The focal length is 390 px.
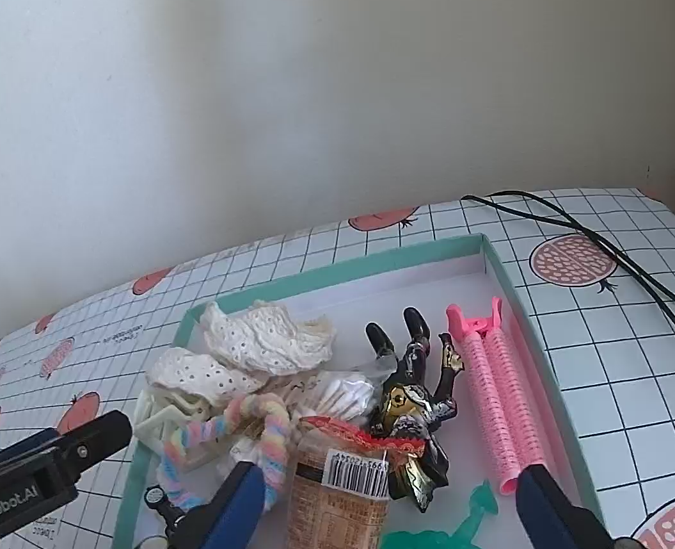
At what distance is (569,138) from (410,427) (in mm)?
354

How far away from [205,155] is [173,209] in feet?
0.296

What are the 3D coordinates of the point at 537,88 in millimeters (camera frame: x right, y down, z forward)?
(186, -196, 325)

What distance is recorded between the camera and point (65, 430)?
0.292 meters

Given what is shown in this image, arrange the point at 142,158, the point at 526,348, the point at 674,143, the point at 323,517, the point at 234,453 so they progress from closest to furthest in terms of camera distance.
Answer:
1. the point at 323,517
2. the point at 234,453
3. the point at 526,348
4. the point at 674,143
5. the point at 142,158

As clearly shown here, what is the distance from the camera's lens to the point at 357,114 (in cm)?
38.3

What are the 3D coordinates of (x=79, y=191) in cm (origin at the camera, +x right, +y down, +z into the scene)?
(-37.5, -14.1, 47.9)

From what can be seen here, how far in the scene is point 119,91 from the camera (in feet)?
1.277

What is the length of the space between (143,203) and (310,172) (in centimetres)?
23.4

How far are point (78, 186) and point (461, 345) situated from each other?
552 mm

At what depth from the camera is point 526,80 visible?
0.324 meters

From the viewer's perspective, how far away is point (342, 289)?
278 mm

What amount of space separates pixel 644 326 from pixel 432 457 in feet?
0.532

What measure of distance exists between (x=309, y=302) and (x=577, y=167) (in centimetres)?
31.7

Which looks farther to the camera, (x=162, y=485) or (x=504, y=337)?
(x=504, y=337)

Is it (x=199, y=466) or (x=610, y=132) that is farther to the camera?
(x=610, y=132)

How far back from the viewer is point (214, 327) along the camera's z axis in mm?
197

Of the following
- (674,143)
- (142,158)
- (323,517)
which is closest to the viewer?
(323,517)

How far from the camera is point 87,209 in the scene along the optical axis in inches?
19.49

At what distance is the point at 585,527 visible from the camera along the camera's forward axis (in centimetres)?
5.9

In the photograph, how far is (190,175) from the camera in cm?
45.1

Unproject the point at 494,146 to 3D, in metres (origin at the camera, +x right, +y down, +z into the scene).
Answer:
(0.156, -0.140, 0.372)

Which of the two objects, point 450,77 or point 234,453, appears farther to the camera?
point 450,77
